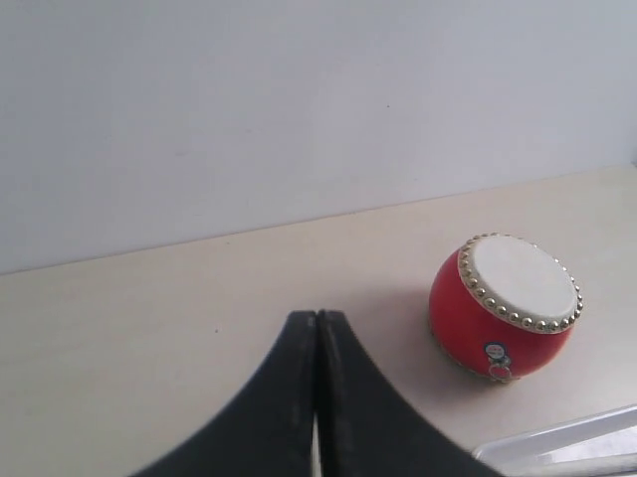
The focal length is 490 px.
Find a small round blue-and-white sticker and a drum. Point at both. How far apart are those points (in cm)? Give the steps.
Small round blue-and-white sticker: at (495, 352), depth ≈ 46.7 cm
Drum: at (467, 307), depth ≈ 47.4 cm
Offset in the image plane ≈ 4.7 cm
Depth offset = 47.4 - 46.7 = 0.7 cm
Distance = sqrt(offset in the image plane^2 + depth offset^2) = sqrt(4.7^2 + 0.7^2) = 4.8 cm
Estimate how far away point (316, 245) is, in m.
0.616
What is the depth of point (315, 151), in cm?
56.7
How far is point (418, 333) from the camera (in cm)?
54.3
